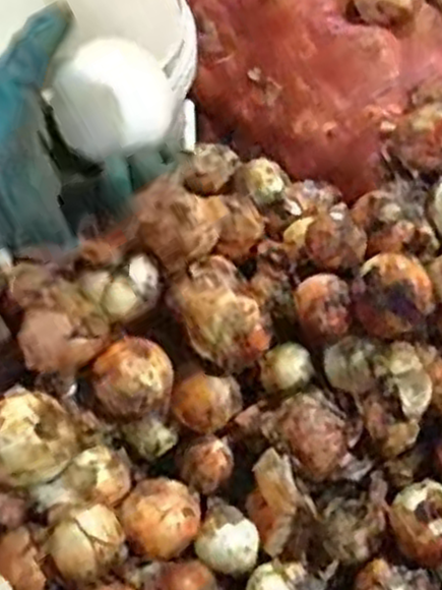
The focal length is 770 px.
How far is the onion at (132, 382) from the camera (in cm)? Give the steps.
Edges: (90, 379), (174, 378)
Physical span ~ 9.2 cm
Apparent span = sqrt((174 - 90)**2 + (379 - 378)**2) = 84 px
Distance from the camera = focal length * physical span / apparent span = 770 * 9.2 / 84 = 84.3 cm
